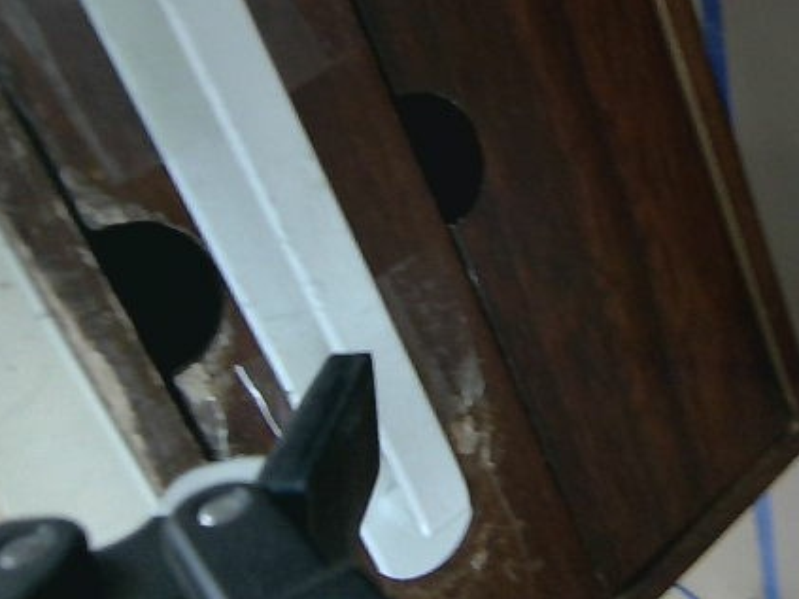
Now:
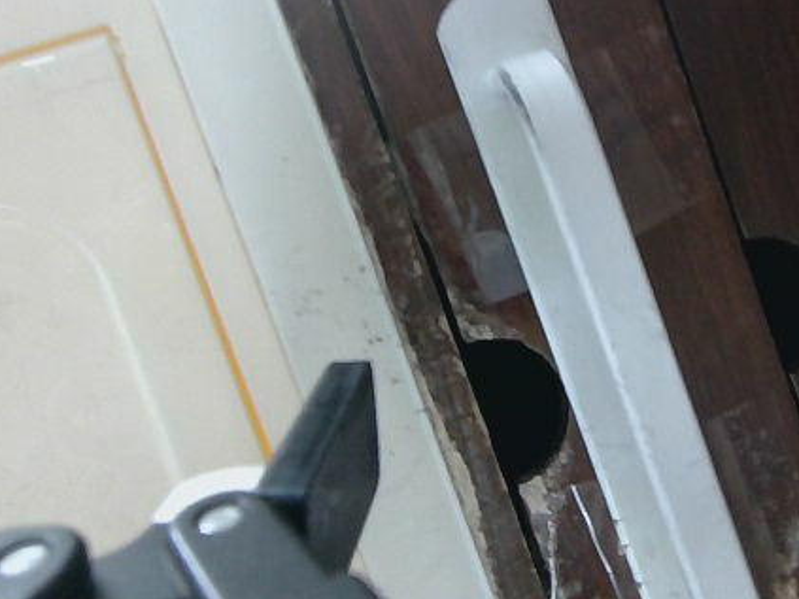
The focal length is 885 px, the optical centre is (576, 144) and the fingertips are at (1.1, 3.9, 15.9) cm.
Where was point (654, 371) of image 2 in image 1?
[318, 223]
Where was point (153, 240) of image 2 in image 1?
out of view
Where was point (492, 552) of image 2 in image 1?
[152, 452]
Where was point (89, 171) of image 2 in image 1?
out of view
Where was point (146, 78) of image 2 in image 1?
out of view
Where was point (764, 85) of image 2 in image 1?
out of view
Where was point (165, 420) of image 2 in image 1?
out of view
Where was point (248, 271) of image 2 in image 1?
out of view
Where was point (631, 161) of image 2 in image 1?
[269, 17]
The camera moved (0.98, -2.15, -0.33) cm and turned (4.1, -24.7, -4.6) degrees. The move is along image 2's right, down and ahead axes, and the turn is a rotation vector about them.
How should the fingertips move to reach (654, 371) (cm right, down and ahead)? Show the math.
Match in image 1: (318, 223)
Lens distortion: small
Without the rotation = (318, 223) rotated by (-4.1, 24.7, 4.6) degrees = (699, 280)
Shift in y = 280 − 371 = -91 px
Pixels from centre = 280 − 144 = 136 px
Depth = (focal length × move down − pixels from centre × move ahead) ÷ shift = (885 × (-2.15) − 136 × (-0.33)) ÷ (-91) = (-1902.75 − (-44.88)) ÷ (-91) = -1857.87 ÷ (-91) = 20.4 cm
Right of the camera = (x − centre x) × depth ÷ focal length = (654 − 576) × 20.4 ÷ 885 = 1.8 cm
Down from the camera = (y − centre y) × depth ÷ focal length = (371 − 144) × 20.4 ÷ 885 = 5.2 cm
Offset = (right, down, depth) − fingertips = (1.8, 5.2, 20.4) − (1.1, 3.9, 15.9) = (0.7, 1.3, 4.5) cm
Between the fingers? no
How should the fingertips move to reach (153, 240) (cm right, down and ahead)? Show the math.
Match in image 1: out of view, so can't triangulate
Estimated depth ≈ 21.6 cm
Right of the camera = (x − centre x) × depth ÷ focal length = (153 − 576) × 21.6 ÷ 885 = -10.3 cm
Down from the camera = (y − centre y) × depth ÷ focal length = (240 − 144) × 21.6 ÷ 885 = 2.3 cm
Offset = (right, down, depth) − fingertips = (-10.3, 2.3, 21.6) − (1.1, 3.9, 15.9) = (-11.4, -1.6, 5.7) cm
Between the fingers? no
